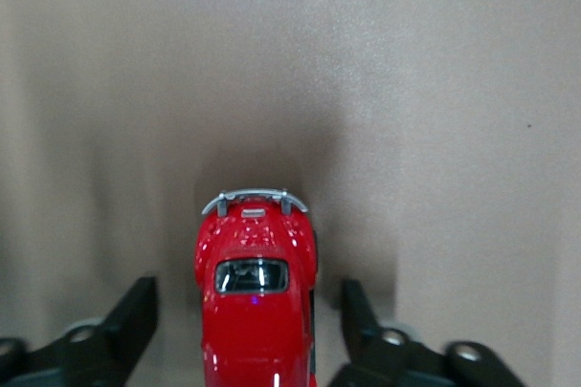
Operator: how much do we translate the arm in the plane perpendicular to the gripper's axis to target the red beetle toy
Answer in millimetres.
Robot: right by 4 millimeters, then up by 33 millimeters
